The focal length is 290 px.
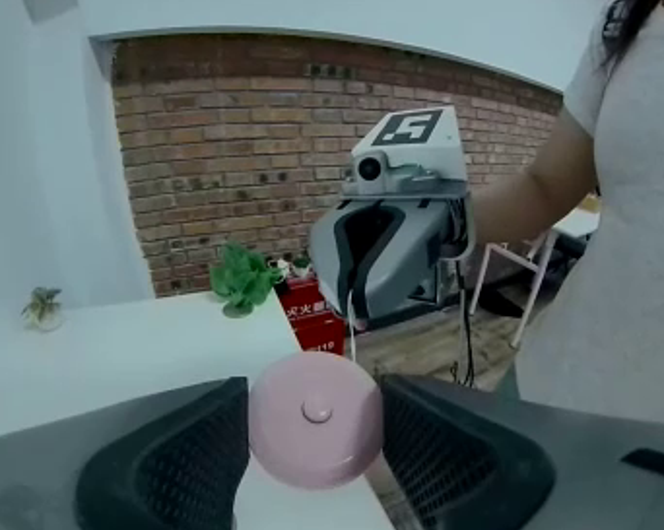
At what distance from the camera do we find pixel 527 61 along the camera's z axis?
119.2cm

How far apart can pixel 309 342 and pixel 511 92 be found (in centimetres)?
174.6

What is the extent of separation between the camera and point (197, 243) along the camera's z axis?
1.075 metres

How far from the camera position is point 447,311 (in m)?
1.870

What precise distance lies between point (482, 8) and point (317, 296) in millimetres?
1470

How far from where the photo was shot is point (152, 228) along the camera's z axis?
3.196 ft

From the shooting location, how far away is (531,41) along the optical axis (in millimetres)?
1149

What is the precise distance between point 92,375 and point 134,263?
0.648 m

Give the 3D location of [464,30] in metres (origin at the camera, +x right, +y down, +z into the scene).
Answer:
(0.590, -0.983, 0.980)

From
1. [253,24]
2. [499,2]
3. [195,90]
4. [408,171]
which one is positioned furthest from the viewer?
[499,2]

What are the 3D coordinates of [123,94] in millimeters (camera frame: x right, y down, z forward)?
(-682, -557, 732)

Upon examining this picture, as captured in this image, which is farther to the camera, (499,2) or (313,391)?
(499,2)

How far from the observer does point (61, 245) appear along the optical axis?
0.655 m

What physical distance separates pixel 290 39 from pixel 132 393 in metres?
1.131

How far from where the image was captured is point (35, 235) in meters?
0.528

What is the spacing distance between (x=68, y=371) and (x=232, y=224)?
800 millimetres

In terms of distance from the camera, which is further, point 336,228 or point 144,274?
point 144,274

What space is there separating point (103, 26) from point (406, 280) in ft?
3.287

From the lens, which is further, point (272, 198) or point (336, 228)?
point (272, 198)

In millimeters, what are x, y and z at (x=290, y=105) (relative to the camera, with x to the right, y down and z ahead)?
(-148, -589, 983)

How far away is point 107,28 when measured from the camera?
525mm

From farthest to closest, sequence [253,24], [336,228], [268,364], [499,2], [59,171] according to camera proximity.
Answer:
[499,2] > [253,24] > [59,171] > [268,364] > [336,228]

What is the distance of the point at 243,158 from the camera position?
100.3cm
